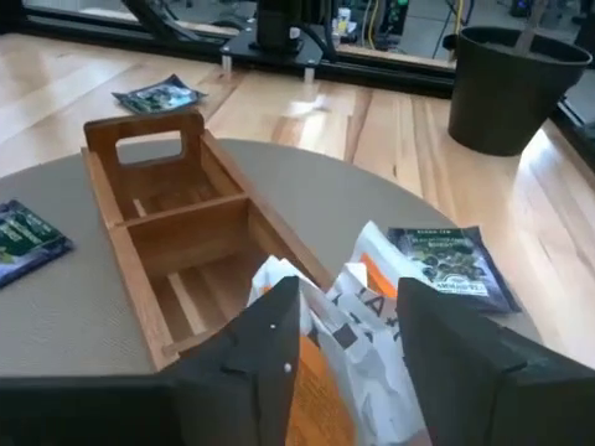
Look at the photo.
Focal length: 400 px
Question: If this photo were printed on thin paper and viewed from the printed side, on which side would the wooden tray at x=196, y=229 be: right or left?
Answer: Left

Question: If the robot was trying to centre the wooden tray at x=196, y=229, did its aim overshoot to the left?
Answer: No

